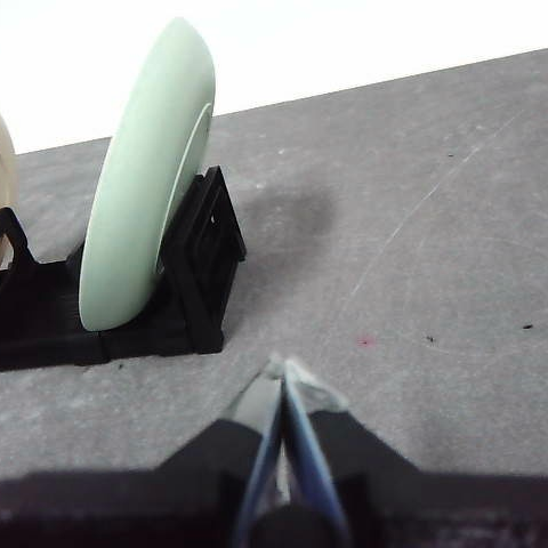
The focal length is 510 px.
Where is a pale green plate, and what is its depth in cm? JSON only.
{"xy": [159, 139], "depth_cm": 24.9}
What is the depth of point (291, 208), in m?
0.470
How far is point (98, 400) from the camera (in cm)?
31.5
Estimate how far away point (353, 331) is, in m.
0.317
